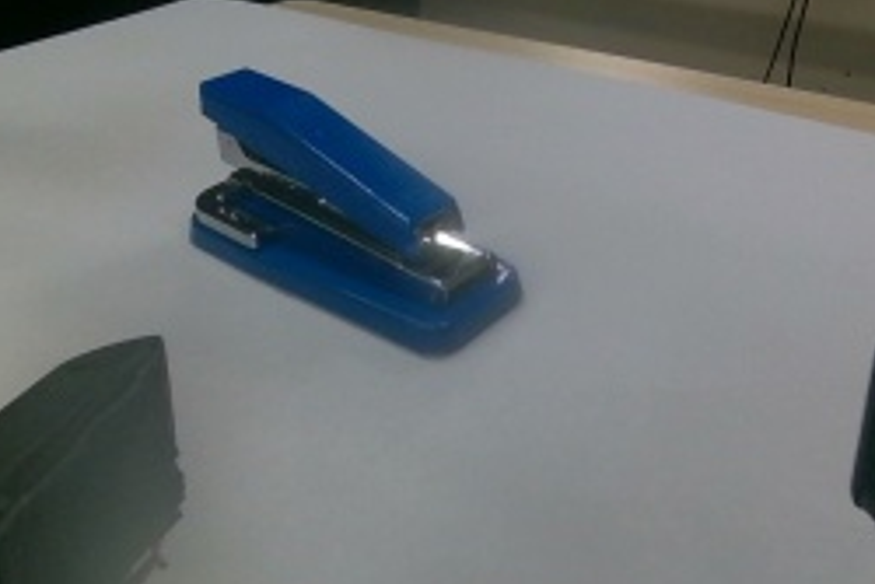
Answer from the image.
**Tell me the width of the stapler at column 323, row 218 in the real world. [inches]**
It measures about 2.3 inches.

